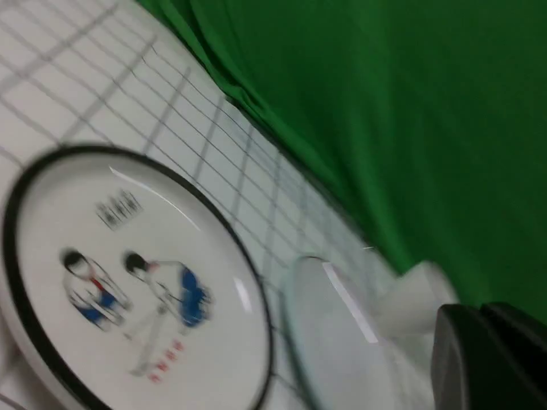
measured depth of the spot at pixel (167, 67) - 54.0 centimetres
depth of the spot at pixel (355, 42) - 60.5 centimetres
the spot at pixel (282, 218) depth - 49.7 centimetres
